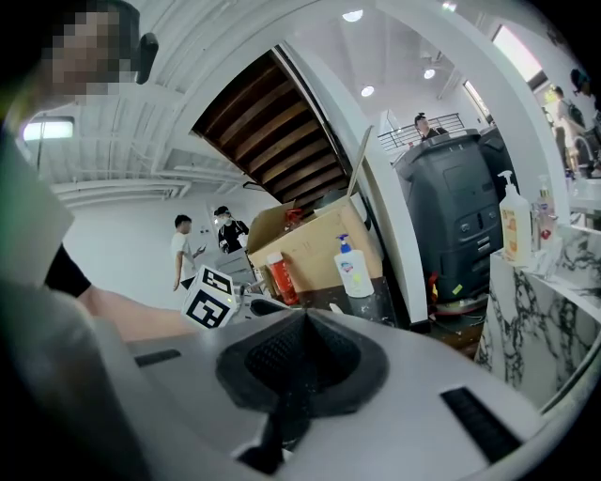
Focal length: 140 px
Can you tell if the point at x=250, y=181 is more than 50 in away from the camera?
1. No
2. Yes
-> 2
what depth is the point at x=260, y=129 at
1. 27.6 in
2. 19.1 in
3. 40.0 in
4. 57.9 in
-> 4
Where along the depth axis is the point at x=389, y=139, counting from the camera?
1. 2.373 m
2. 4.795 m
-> 2
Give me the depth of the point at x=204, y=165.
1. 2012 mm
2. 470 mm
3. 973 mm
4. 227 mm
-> 1
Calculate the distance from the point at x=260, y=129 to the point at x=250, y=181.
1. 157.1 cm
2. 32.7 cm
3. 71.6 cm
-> 1
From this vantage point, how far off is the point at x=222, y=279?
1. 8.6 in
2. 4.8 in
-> 1
